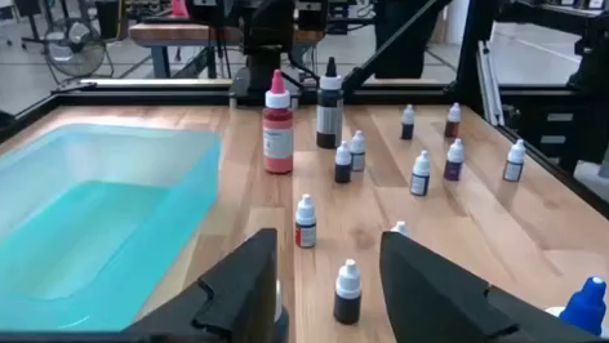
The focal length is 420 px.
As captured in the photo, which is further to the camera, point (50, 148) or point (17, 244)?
point (50, 148)

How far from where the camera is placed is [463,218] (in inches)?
16.48

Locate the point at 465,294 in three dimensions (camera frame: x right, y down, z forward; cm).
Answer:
(2.8, 2.1, 7.2)

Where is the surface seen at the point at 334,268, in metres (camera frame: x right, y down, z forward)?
(0.025, 0.081, 0.345)

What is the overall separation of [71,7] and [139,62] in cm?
104.4

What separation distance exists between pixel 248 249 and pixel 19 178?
1.346 ft

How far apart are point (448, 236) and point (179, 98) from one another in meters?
0.543

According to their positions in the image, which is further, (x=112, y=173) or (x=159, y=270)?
(x=112, y=173)

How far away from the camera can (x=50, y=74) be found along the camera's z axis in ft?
13.057

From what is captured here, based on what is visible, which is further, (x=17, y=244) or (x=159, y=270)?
(x=17, y=244)

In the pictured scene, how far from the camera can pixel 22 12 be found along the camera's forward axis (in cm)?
439.3

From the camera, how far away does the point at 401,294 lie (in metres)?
0.091

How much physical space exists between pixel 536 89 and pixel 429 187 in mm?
439

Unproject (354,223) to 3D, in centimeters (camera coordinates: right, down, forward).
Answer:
(4.8, 5.1, 40.7)

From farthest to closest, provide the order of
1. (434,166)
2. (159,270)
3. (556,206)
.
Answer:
1. (434,166)
2. (556,206)
3. (159,270)

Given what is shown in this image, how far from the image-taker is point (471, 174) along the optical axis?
1.665ft

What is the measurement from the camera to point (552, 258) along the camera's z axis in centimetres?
36.1

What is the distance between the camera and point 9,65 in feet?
13.944

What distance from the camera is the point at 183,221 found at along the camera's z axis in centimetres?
36.5

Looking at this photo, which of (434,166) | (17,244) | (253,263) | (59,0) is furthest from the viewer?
(59,0)

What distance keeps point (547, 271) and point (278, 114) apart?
0.982 ft

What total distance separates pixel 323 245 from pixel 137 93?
542 millimetres

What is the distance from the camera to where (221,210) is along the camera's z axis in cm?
42.6
